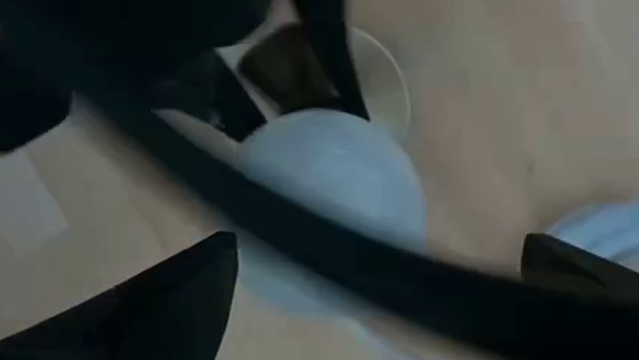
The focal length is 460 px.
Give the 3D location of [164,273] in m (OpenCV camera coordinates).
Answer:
(-0.027, 0.016, 0.082)

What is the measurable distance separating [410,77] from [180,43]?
21.1 centimetres

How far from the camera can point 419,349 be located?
1.002ft

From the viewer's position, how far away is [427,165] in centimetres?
29.5

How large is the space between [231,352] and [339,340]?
0.236 feet

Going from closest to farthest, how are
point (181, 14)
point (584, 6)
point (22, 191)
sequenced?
point (181, 14), point (584, 6), point (22, 191)

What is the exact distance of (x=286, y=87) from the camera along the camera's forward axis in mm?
203

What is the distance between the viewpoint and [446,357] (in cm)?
30.5

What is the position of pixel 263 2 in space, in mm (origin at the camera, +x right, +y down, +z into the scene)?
(-12, -38, 98)

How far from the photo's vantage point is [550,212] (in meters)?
0.294

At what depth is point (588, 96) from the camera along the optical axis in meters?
0.287

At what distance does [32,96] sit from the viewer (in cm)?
15.1

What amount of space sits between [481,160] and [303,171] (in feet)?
0.642

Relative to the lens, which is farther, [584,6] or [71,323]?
[584,6]

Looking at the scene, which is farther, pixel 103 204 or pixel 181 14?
pixel 103 204

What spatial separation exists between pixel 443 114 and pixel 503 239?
9.0 centimetres

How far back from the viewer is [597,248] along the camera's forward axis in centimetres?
28.1

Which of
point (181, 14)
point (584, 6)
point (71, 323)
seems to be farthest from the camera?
point (584, 6)

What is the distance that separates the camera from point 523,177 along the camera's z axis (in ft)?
0.961

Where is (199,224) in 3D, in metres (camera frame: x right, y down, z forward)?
(-0.077, 0.029, 0.305)

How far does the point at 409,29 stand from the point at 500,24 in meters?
0.058

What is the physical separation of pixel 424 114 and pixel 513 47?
0.070 m

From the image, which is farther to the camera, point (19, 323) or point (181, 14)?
point (19, 323)
